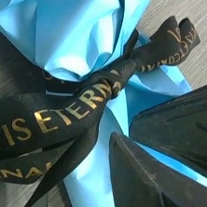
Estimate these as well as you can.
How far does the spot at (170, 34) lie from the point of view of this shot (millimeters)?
211
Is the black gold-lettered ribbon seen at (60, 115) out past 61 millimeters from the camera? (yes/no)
Yes
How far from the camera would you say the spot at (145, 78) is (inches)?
7.7
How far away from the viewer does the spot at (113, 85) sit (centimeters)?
16.9
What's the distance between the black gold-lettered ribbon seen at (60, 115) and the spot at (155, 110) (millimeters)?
59
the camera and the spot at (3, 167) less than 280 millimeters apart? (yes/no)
Yes
